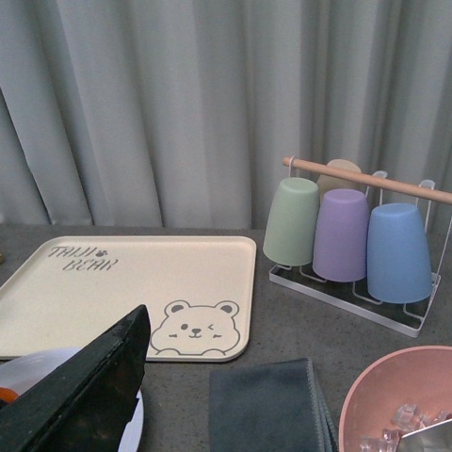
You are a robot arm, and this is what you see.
In the eye-in-hand camera, how far vertically is the pink bowl located at (407, 396) from the gripper's approach line?
(A) down by 23.7 centimetres (B) up by 23.7 centimetres
A

Tell me if the pink bowl located at (407, 396) is further right than the fingers.
(A) No (B) Yes
B

How far should the end effector advance along its axis to be level with the pink bowl located at (407, 396)?
(A) 10.2 centimetres (B) 14.7 centimetres
B

